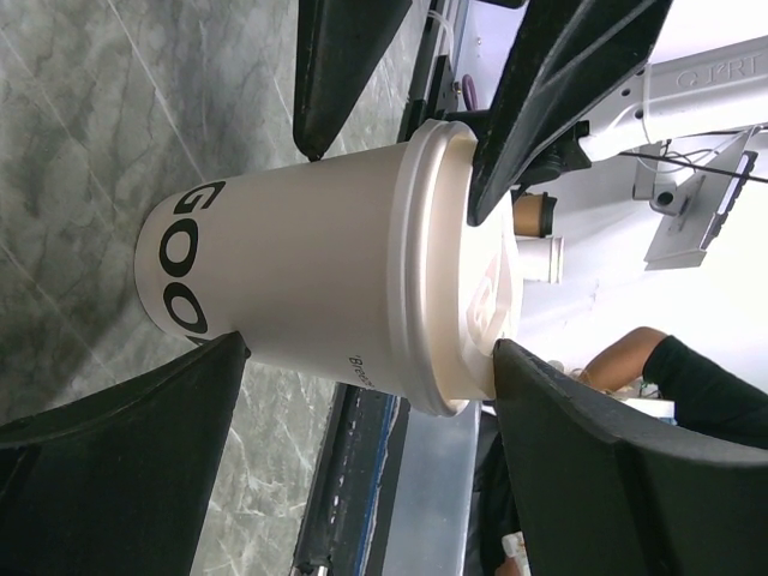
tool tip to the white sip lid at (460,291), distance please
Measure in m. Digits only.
0.045
